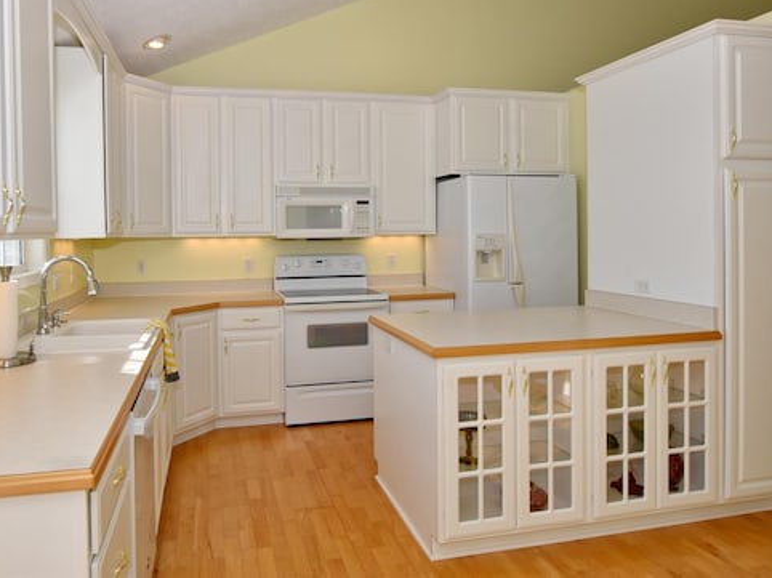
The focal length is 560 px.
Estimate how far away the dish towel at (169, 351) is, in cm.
254.1
